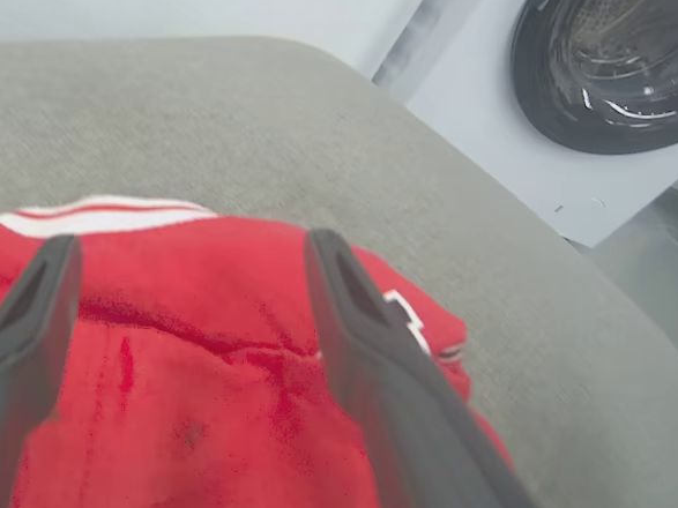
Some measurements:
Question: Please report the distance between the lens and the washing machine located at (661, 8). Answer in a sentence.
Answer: The washing machine located at (661, 8) sits 130.6 centimeters from the camera.

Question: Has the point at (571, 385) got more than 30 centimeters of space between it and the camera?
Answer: Yes

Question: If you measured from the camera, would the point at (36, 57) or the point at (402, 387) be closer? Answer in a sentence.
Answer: Between the point at (36, 57) and the point at (402, 387), the one closer to the camera is the point at (402, 387).

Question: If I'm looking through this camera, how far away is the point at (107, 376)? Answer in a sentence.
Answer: The distance between the lens and the point at (107, 376) is 15.6 centimeters.

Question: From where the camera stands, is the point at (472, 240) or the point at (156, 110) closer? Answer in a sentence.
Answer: From the camera's viewpoint, the closer of the point at (472, 240) and the point at (156, 110) is the point at (156, 110).

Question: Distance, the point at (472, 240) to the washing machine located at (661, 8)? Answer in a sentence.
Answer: The vector from the point at (472, 240) to the washing machine located at (661, 8) has a length of 117.4 centimeters.

